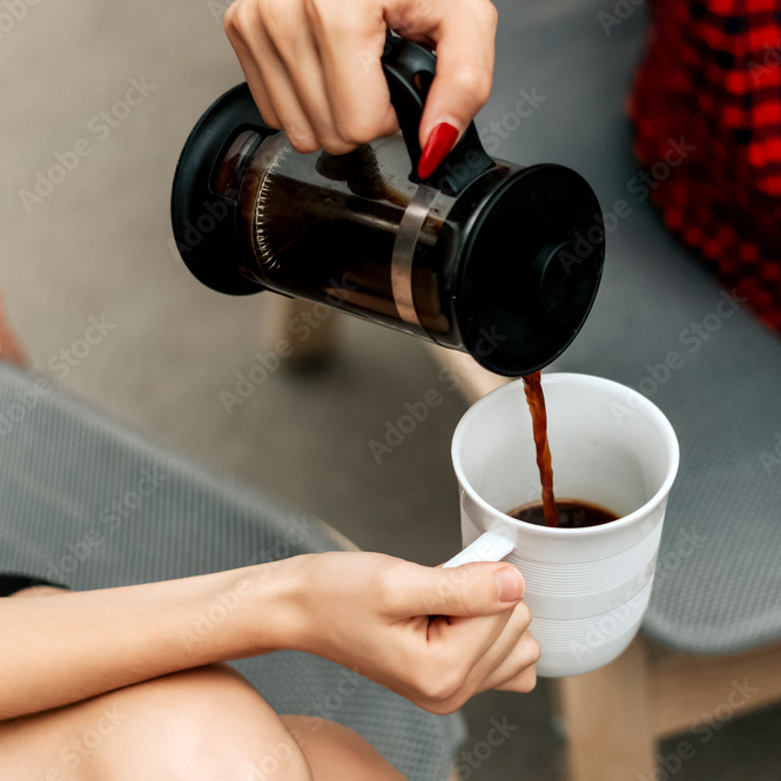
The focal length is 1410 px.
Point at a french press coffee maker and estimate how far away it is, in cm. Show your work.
Location: (394, 229)
Endpoints: (179, 173), (598, 282)
Apparent size = √((598 − 179)² + (282 − 173)²) = 433 px
Actual size ≈ 15.7 cm
Depth = focal length × actual size / apparent size = 1410 × 15.7 / 433 = 51.1 cm
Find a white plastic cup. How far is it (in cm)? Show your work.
Location: (584, 470)
Endpoints: (551, 376), (591, 670)
Apparent size = √((591 − 551)² + (670 − 376)²) = 297 px
Actual size ≈ 11.7 cm
Depth = focal length × actual size / apparent size = 1410 × 11.7 / 297 = 55.5 cm
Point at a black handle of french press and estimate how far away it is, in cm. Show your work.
Location: (410, 115)
Endpoints: (388, 38), (464, 187)
Apparent size = √((464 − 388)² + (187 − 38)²) = 167 px
Actual size ≈ 5.9 cm
Depth = focal length × actual size / apparent size = 1410 × 5.9 / 167 = 49.8 cm
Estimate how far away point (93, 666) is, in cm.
52.0
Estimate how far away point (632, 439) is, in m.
0.568
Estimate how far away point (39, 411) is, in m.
0.718
